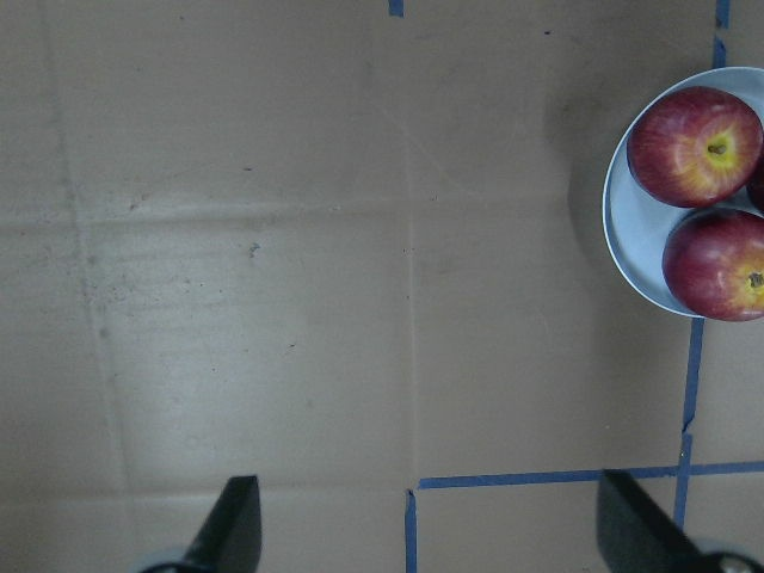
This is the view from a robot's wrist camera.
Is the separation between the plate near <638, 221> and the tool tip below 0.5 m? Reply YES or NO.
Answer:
YES
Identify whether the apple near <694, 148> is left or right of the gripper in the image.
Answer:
My answer: right.
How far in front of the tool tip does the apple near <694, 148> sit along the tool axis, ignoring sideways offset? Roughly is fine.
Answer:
About 20 cm, forward only.
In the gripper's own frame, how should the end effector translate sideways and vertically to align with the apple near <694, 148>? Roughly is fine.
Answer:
Go 18 cm to the right and 13 cm up.
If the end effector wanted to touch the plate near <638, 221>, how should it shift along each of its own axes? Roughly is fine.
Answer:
In the end effector's own frame, reaching the plate near <638, 221> takes a move of 18 cm to the right, 8 cm up and 27 cm forward.
